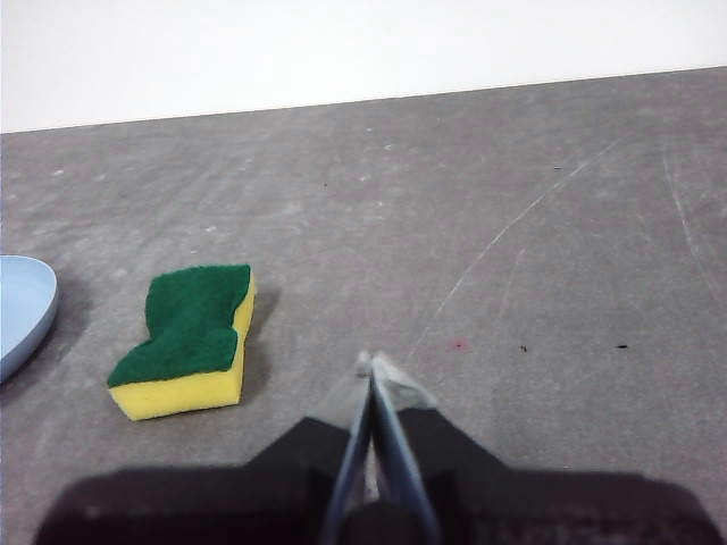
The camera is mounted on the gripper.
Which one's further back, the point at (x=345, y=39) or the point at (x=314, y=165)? point at (x=345, y=39)
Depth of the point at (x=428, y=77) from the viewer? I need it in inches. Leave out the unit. 28.2
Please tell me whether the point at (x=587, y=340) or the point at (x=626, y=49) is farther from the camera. point at (x=626, y=49)
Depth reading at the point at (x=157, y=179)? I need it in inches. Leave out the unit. 22.9
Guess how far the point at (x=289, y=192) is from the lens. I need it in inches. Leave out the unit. 20.1
